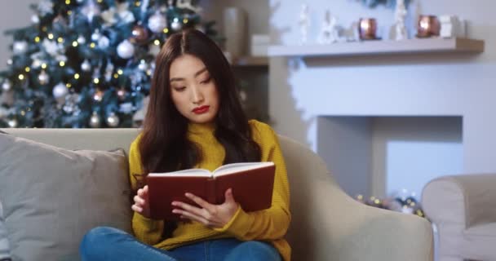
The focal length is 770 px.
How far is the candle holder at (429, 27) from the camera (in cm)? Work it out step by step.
Edge pixels: (417, 26), (440, 26)
True span ≈ 10.6 cm
Apparent span = 440 - 417 = 23 px
Distance from the camera = focal length * true span / apparent span = 770 * 10.6 / 23 = 354.9 cm
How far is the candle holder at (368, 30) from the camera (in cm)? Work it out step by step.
Edge pixels: (367, 17), (367, 40)
True span ≈ 10.9 cm
Apparent span = 40 - 17 = 23 px
Distance from the camera = focal length * true span / apparent span = 770 * 10.9 / 23 = 364.9 cm
